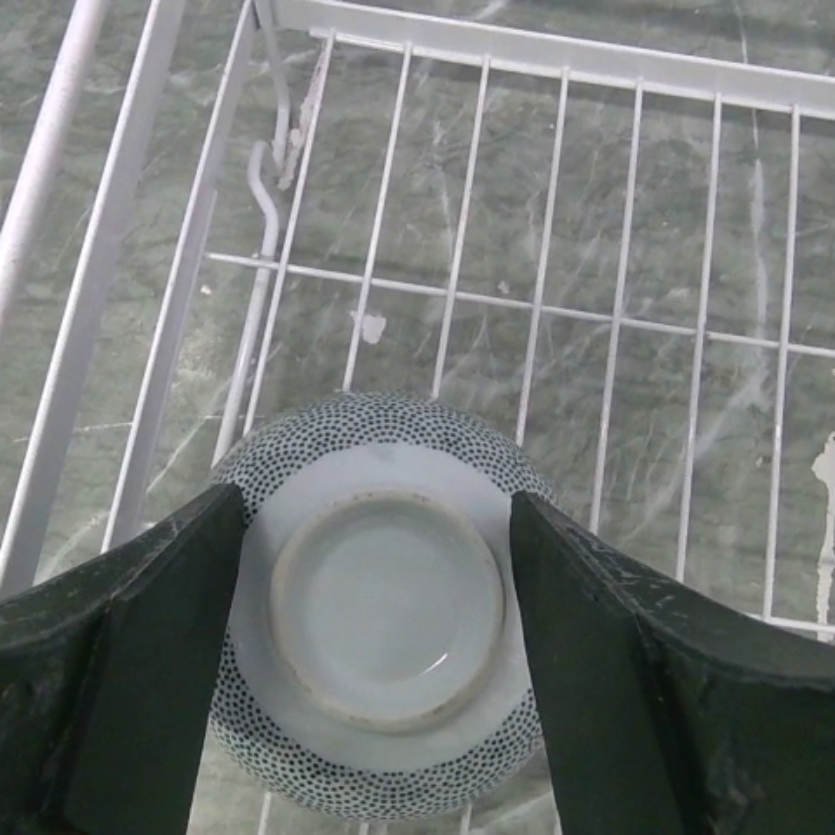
### Distance, please: fingertips to the dotted grey bowl @ column 343, row 421. Roughly is fine.
23 millimeters.

